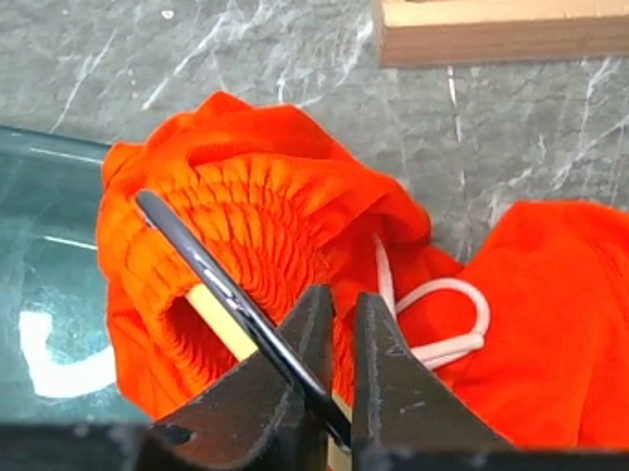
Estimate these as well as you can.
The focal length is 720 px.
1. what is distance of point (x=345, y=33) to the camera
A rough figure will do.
About 18 in.
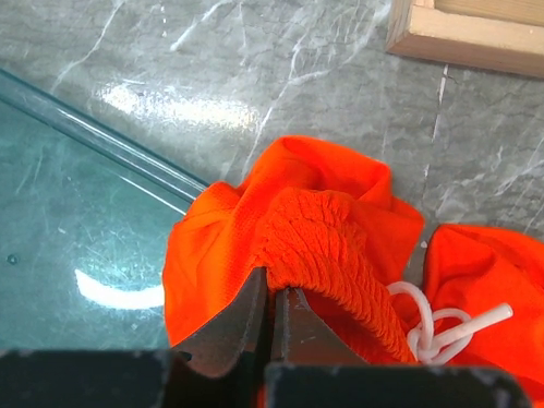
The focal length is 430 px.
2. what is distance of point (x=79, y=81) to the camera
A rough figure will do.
About 12 in.
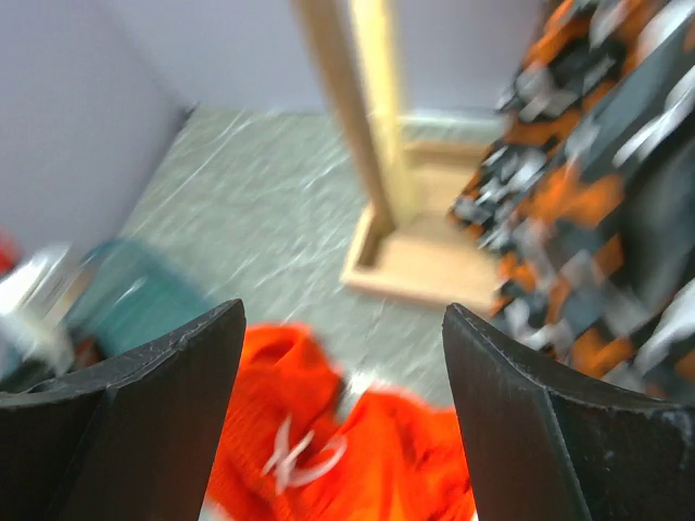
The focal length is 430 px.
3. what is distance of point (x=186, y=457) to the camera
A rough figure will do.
About 4 in.
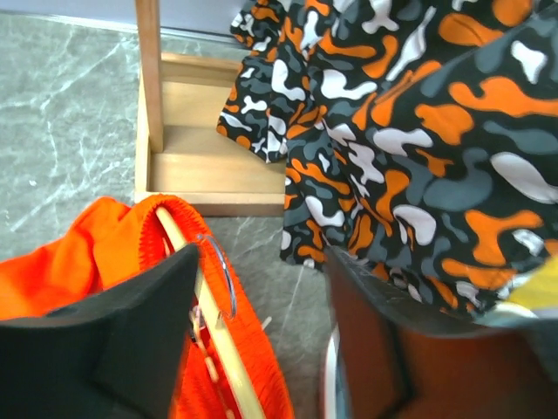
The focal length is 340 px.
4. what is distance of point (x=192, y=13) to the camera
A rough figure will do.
About 23 in.
